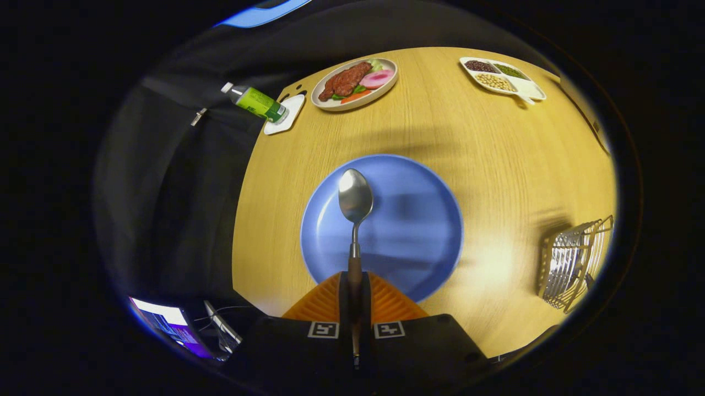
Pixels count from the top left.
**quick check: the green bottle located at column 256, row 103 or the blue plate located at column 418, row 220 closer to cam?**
The blue plate.

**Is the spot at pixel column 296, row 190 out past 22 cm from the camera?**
Yes.

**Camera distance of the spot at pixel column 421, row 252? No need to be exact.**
18 cm.

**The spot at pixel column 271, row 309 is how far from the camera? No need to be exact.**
27 cm.

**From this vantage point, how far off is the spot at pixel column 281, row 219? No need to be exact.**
30 cm.

